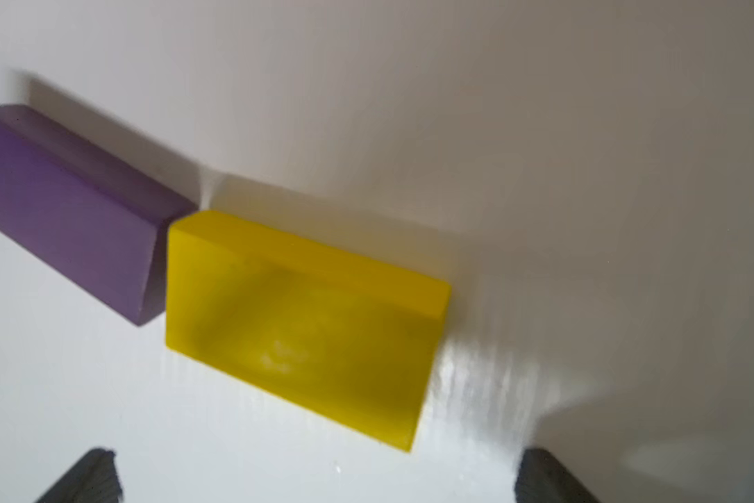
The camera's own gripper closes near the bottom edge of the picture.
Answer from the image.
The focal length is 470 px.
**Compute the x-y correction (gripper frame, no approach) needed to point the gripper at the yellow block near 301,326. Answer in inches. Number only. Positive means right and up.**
-0.1, 1.1

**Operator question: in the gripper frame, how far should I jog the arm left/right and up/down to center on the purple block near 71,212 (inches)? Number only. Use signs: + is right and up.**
-2.3, 1.6

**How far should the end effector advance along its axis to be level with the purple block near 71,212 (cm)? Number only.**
3.7

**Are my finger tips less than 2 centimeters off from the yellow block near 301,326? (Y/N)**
N.

